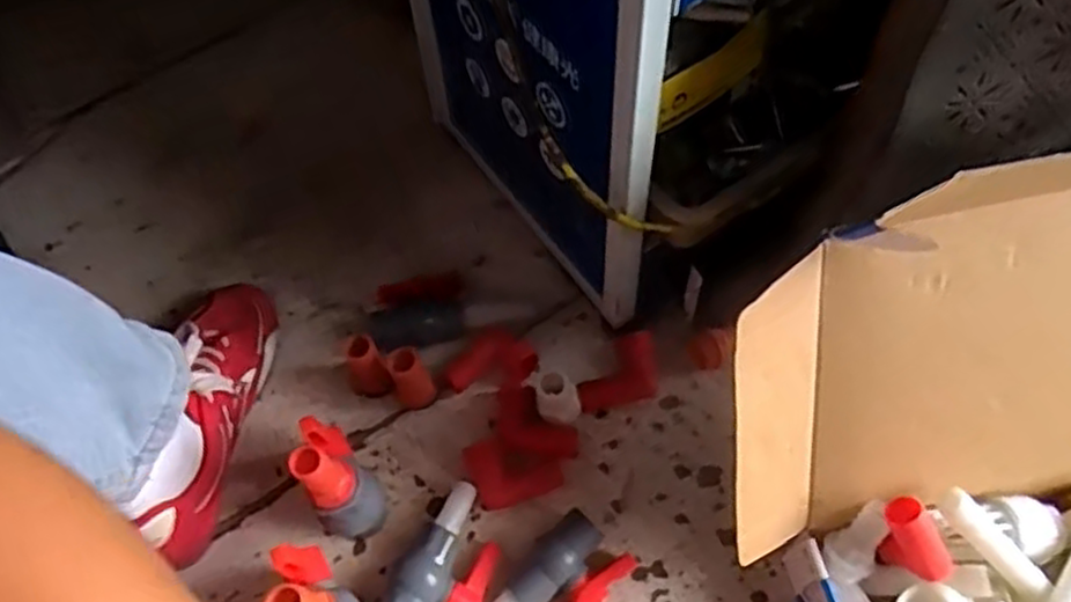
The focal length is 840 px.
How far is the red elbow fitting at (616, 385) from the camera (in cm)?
71.4
